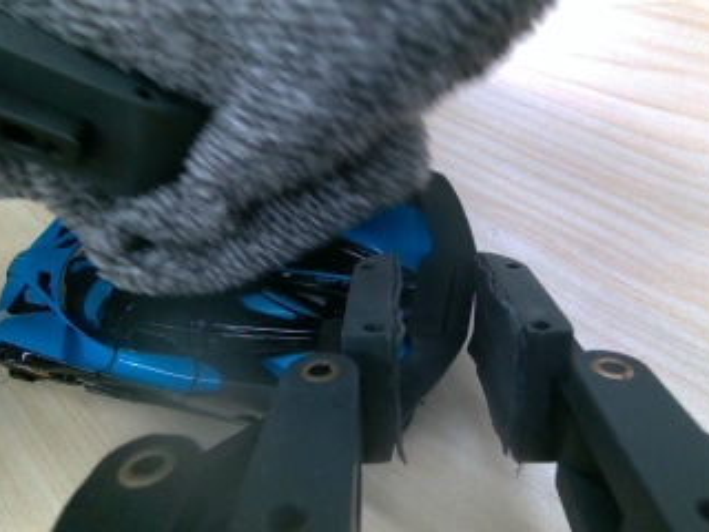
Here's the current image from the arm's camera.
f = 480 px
**If I'm looking through this camera, how far away is the spot at x=543, y=216? Write numbers in words.**
Fifteen centimetres.

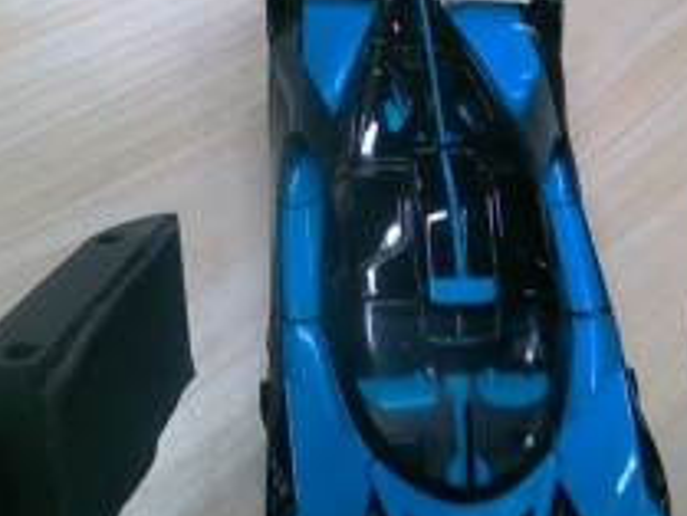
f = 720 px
**If I'm looking through this camera, how far away is the spot at x=563, y=244? Write numbers in words.**
Fourteen centimetres.

